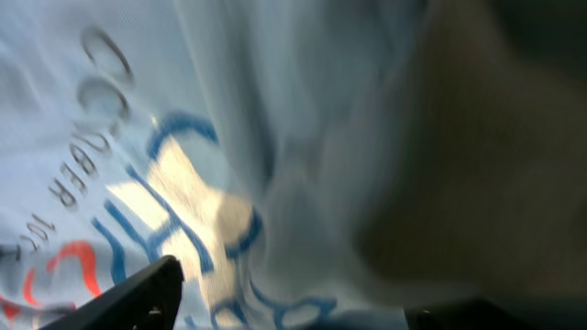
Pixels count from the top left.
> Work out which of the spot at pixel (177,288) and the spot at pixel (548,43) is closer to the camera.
spot at pixel (548,43)
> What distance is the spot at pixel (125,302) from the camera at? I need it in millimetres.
64
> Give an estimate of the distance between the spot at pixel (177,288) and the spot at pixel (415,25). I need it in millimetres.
99
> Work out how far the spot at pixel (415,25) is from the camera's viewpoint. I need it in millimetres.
69
